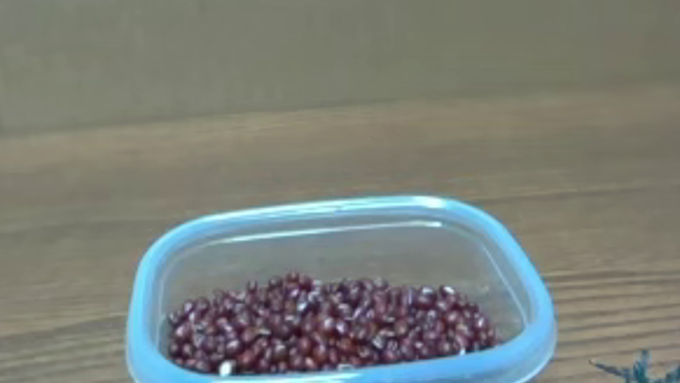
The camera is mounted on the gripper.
Which is more close to camera, the spot at (110, 57) or the spot at (501, 244)?
=> The spot at (501, 244) is nearer the lens.
At what distance from the camera does the spot at (501, 251) appear?
=> Roughly 0.325 metres from the viewpoint.
Could you estimate how far the spot at (484, 204) is from the camera?
=> It's roughly 0.494 metres from the lens.
Calculate the distance from the spot at (501, 251) to the spot at (501, 244).
=> Somewhere around 0.003 metres.
